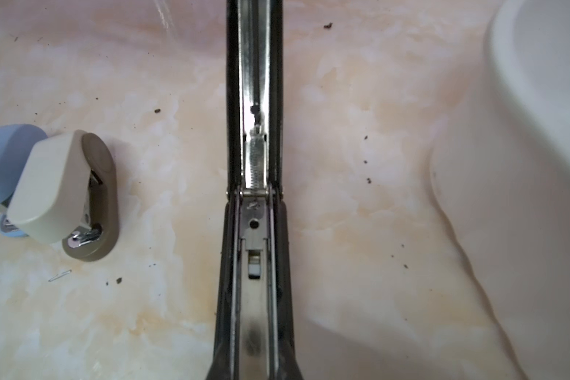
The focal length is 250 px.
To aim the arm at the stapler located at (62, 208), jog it 81 mm left and 42 mm up.
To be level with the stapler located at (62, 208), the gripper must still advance 36 mm.
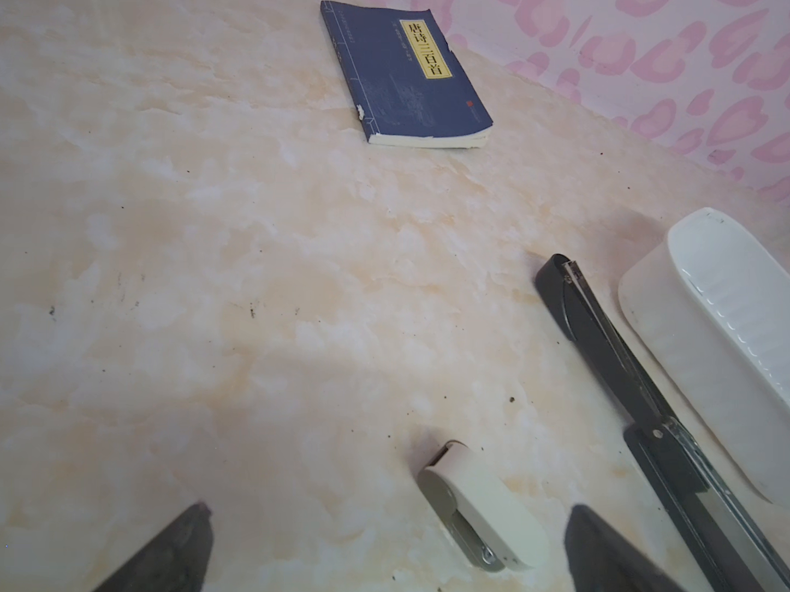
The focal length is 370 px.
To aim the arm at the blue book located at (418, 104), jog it 38 mm right and 100 mm up.
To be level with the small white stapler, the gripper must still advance 53 mm.
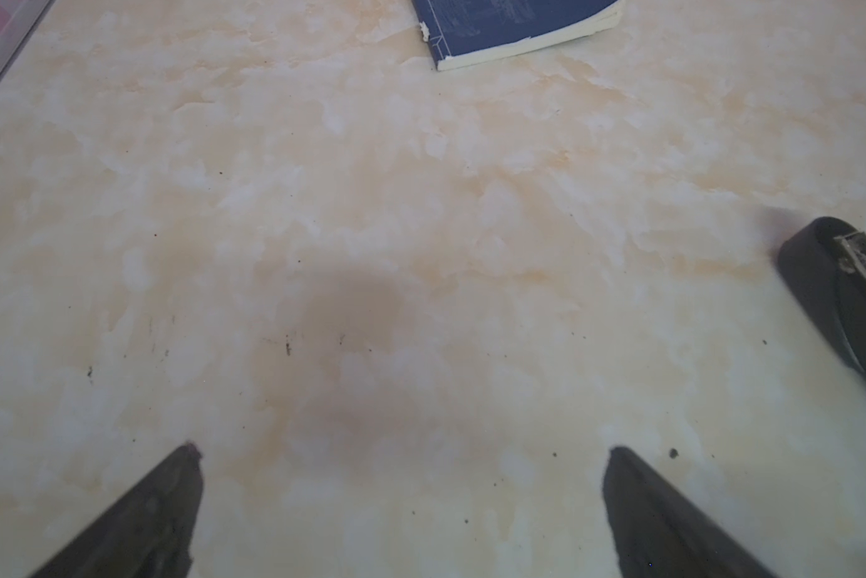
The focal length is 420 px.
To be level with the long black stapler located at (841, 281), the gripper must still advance 100 mm.
